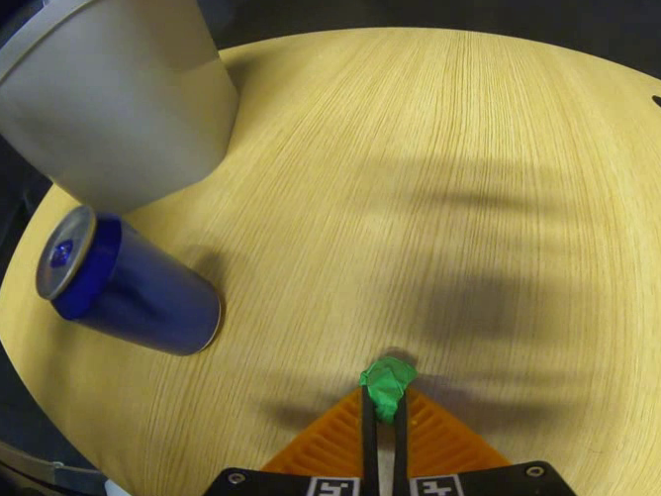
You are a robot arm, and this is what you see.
Could you tell me how far apart the pale wooden worktop at 529,223 and the crumpled green ball at 387,383 really are? A rough figure will do. Reply in plain English. -> That's roughly 0.14 m.
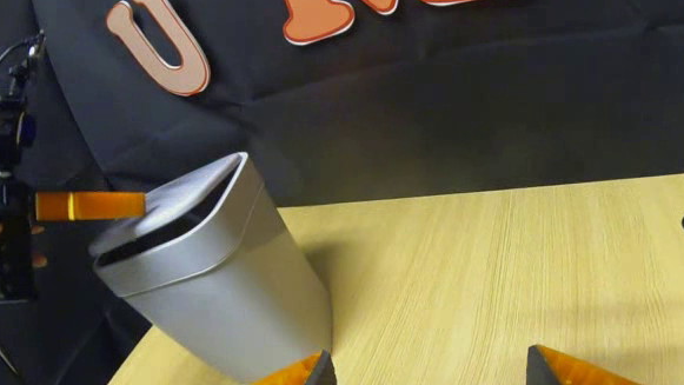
Could you tell me how far apart the spot at 211,30 and the table at 486,293 really are? A rough figure will do. Reply in plain English. -> That's roughly 0.66 m.
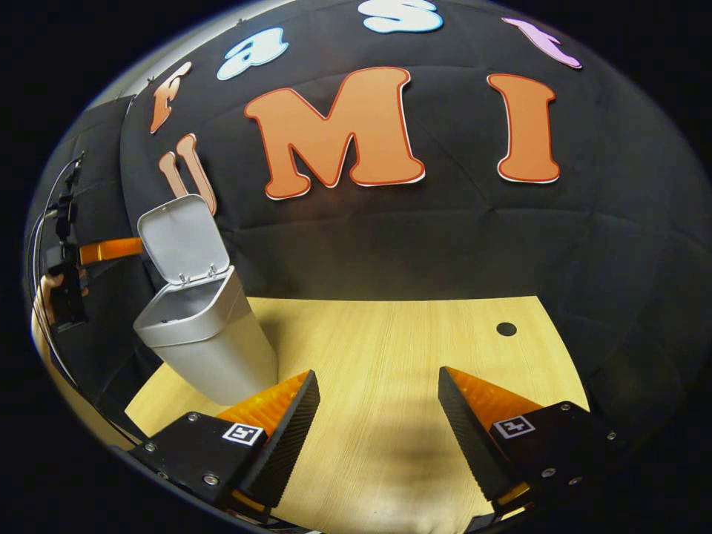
Could you tell me how far apart the garbage bin at 212,348 and the bench at 397,348 really are? A rough figure will do. Reply in plain English. -> That's roughly 0.43 m.
